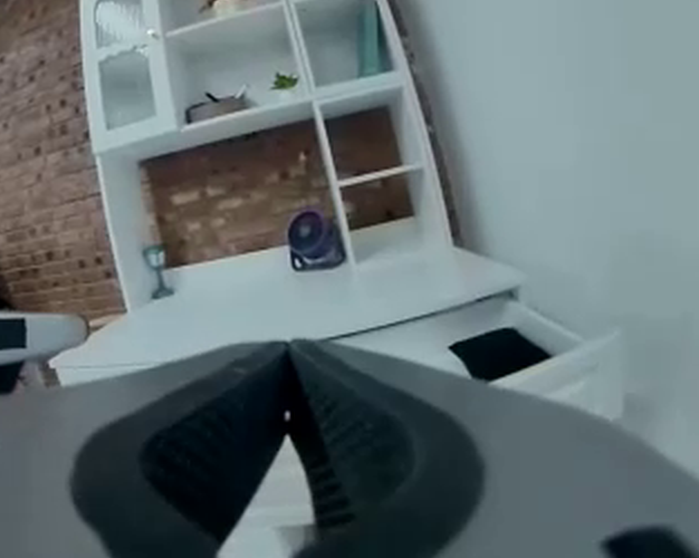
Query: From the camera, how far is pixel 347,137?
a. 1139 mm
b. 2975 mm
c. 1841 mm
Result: a
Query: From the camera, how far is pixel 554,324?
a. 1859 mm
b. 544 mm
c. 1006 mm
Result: b
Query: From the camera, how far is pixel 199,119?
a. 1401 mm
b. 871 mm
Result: b
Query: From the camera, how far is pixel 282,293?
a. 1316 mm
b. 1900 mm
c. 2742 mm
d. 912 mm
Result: d
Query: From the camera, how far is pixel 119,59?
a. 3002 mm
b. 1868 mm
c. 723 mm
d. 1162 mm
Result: c
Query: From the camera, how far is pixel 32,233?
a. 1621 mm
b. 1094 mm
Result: b
